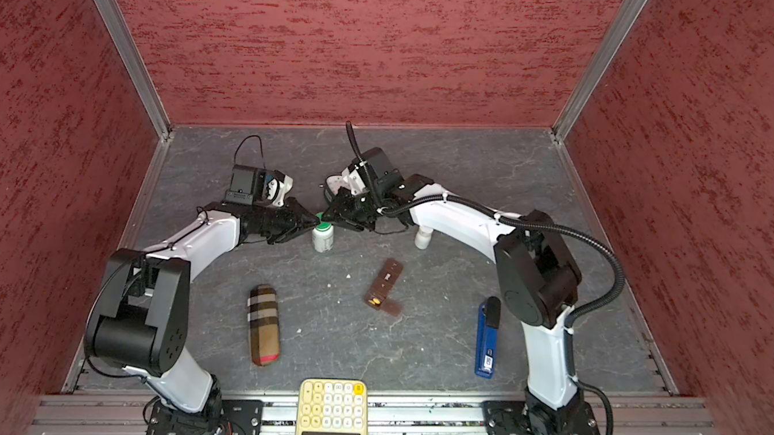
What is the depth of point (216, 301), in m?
0.912
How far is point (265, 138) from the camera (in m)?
1.224
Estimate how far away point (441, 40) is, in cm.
102.9
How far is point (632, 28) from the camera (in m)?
0.976
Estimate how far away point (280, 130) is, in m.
1.238
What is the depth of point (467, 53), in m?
1.063
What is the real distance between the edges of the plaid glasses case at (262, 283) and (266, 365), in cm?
16.0
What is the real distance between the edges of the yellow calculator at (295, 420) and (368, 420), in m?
0.129
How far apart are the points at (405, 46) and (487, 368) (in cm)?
74.2
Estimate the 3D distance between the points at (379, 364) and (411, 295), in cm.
16.2
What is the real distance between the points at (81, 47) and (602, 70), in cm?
124.8
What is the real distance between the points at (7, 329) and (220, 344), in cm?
36.0
